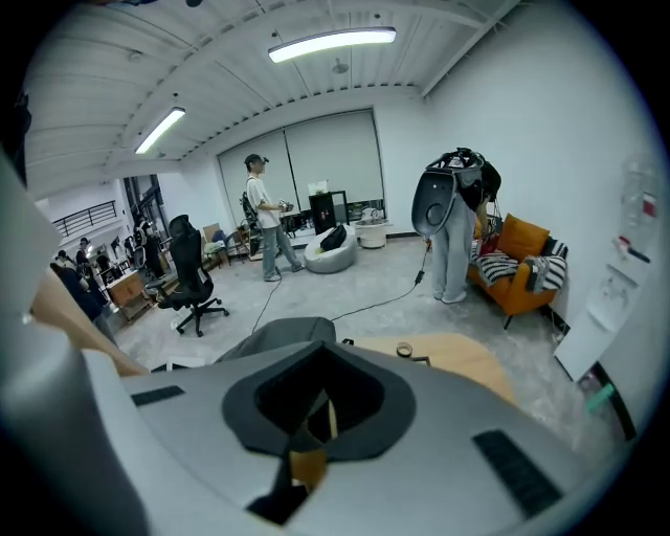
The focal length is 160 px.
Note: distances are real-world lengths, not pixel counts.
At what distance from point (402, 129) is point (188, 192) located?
4620 millimetres

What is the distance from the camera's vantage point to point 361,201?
276.8cm

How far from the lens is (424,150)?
207.1 centimetres

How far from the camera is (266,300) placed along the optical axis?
5.472ft

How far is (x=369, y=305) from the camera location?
1356mm

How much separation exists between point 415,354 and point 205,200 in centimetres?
428.5

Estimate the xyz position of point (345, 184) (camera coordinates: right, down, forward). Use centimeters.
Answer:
(31.7, -150.6, 266.1)

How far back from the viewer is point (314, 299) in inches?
61.40

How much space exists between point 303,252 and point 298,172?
4.960 feet

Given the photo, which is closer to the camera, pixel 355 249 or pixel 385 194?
pixel 355 249

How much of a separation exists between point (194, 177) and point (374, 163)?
3.854 m

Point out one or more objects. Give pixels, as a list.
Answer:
- table [471,360]
- backpack [278,335]

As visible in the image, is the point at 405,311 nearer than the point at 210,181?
Yes

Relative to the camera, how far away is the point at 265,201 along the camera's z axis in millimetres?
1648

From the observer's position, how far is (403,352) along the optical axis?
473 mm

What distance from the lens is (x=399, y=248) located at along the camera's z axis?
236.8 cm

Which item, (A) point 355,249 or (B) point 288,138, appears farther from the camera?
(B) point 288,138

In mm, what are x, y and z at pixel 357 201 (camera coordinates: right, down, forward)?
(537, -1229, 2773)
